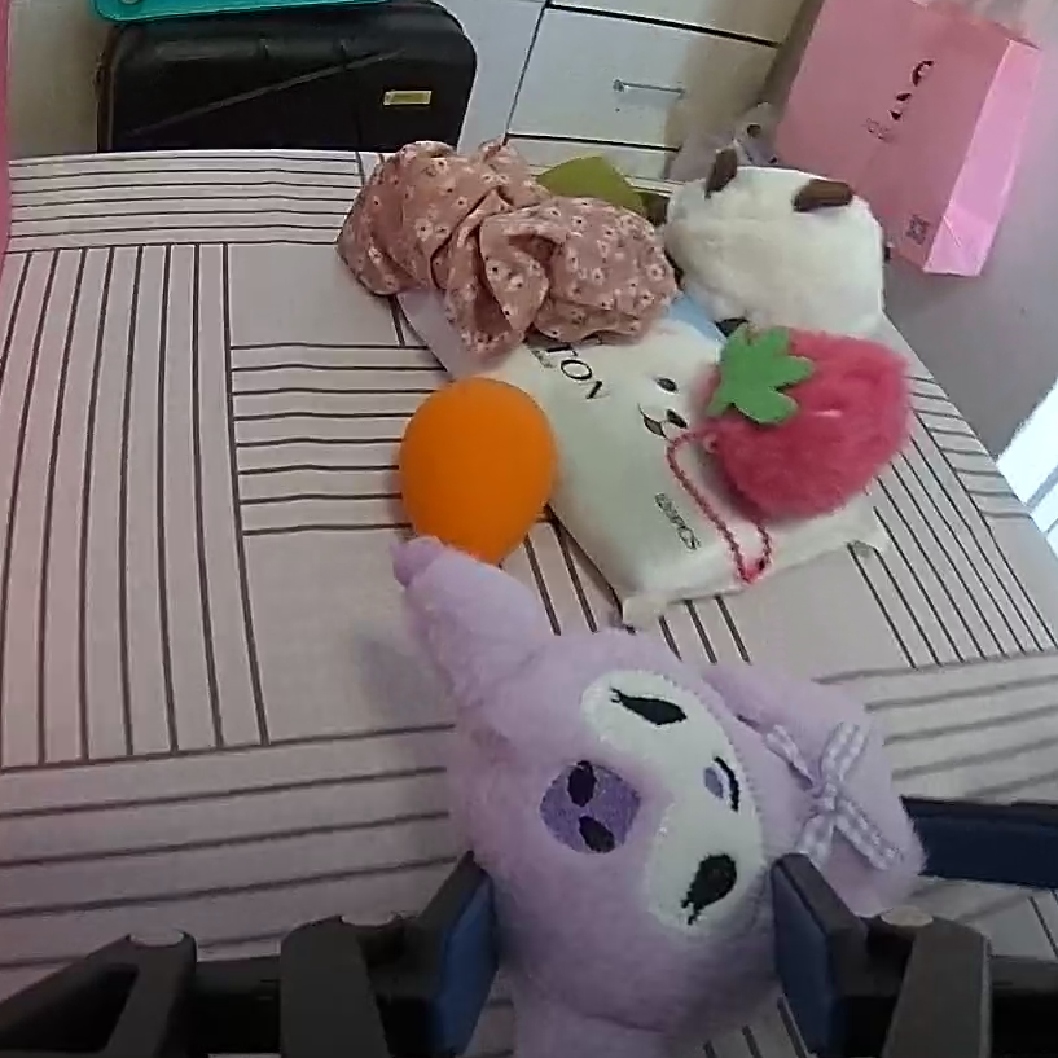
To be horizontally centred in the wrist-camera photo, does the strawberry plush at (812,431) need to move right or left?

Left.

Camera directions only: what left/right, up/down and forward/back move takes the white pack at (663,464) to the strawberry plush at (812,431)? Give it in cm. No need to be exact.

4 centimeters right, 1 centimeter up, 2 centimeters back.

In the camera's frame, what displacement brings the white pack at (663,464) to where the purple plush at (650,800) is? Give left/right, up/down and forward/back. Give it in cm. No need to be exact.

1 centimeter left, 7 centimeters down, 12 centimeters back.

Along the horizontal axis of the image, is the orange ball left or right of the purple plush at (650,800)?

Left.

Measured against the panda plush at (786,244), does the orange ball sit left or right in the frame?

Left.

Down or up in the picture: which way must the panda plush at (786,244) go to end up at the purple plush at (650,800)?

Down.

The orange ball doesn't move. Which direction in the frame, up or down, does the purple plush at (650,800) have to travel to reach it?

Up.

